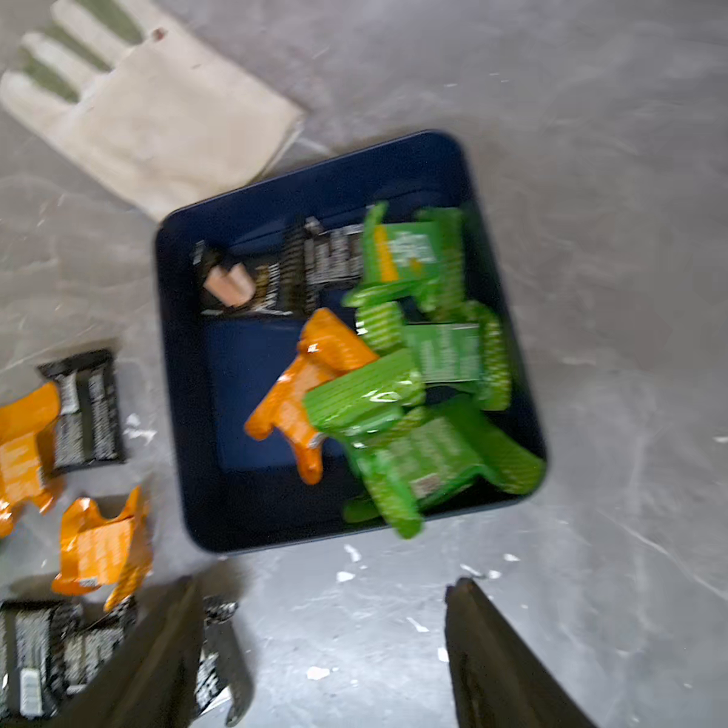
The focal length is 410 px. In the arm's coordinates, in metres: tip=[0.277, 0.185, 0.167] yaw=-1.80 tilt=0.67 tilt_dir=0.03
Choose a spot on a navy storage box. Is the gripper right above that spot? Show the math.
Navy storage box: at (176, 390)
Going straight down, the gripper lands at: (364, 507)
Offset right in the picture ≈ -0.107 m
Offset up in the picture ≈ 0.061 m
Picture right, in the arm's axes = (cos(yaw), sin(yaw)) = (cos(-1.80), sin(-1.80)) = (-0.227, -0.974)
Picture up, in the arm's axes = (-sin(yaw), cos(yaw)) = (0.974, -0.227)
Move = offset right * picture right + offset up * picture up = -0.107 * (-0.227, -0.974) + 0.061 * (0.974, -0.227) = (0.084, 0.090) m
Target = tip + move = (0.277, 0.185) + (0.084, 0.090) = (0.361, 0.275) m
Distance to move = sqrt(0.084^2 + 0.090^2) = 0.123 m
Lined up (within 0.02 m)? 0.123 >= 0.02, so no
